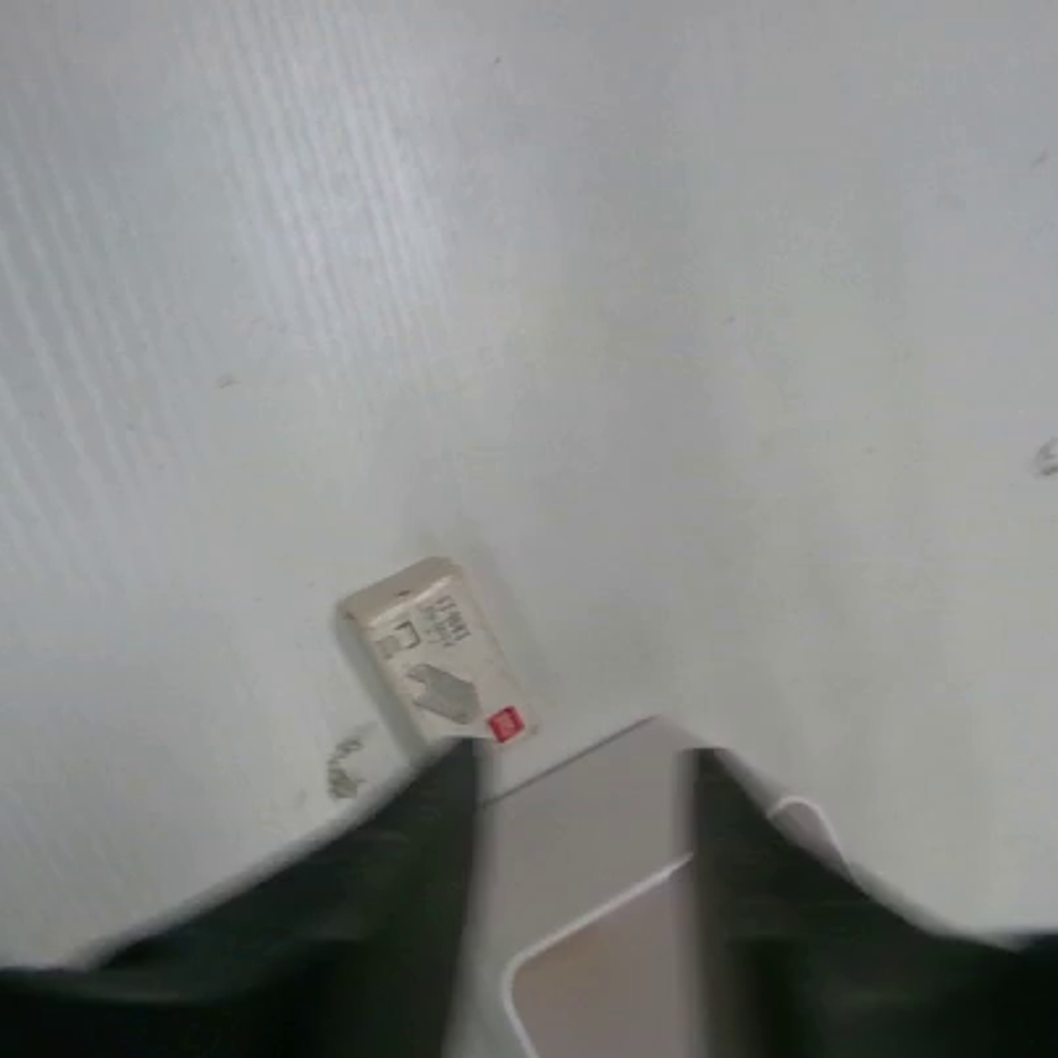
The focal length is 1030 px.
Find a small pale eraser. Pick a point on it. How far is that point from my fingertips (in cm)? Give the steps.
Where the fingertips would meet: pixel (582, 763), depth ~ 14.9 cm
Small pale eraser: pixel (416, 618), depth ~ 26.6 cm
Ahead = object depth - fingertip depth = 26.6 - 14.9 = 11.7 cm
Right of the fingertips ~ -4.7 cm
Down from the fingertips ~ -2.4 cm
Total distance = sqrt(ahead**2 + right**2 + down**2) = sqrt(11.7**2 + (-4.7)**2 + (-2.4)**2) = 12.8 cm
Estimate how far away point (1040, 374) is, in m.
0.37
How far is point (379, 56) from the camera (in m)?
0.24
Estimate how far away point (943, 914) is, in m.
0.41
